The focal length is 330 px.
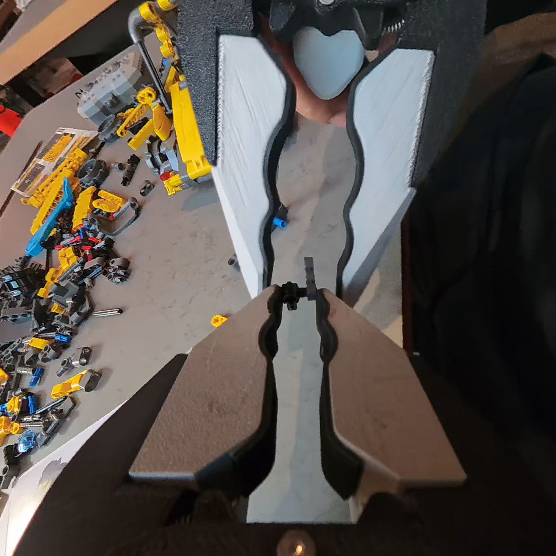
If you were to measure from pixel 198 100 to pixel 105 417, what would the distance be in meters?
0.201

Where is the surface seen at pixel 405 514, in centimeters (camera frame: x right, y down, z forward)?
(2.4, 4.5, 5.4)

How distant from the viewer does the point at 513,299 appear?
0.614 feet

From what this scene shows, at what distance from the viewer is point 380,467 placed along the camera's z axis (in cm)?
5.9

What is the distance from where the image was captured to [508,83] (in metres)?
0.292

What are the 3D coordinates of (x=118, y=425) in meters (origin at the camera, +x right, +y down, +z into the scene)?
(-0.035, 0.034, 0.072)

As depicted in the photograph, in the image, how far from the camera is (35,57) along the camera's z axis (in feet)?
2.229

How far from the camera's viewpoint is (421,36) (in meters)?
0.112

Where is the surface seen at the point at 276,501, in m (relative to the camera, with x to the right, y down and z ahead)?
(0.000, 0.105, 0.140)

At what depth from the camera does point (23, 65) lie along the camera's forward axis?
69.9 centimetres

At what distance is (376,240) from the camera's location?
13.0 cm

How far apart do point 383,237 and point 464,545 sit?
0.342 ft

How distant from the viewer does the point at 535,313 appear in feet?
0.525

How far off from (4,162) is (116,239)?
0.521 meters

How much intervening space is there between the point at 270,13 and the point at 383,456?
136mm

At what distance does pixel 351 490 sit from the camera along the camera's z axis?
0.217 feet

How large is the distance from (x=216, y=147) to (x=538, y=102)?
27.6cm

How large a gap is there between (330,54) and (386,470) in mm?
148
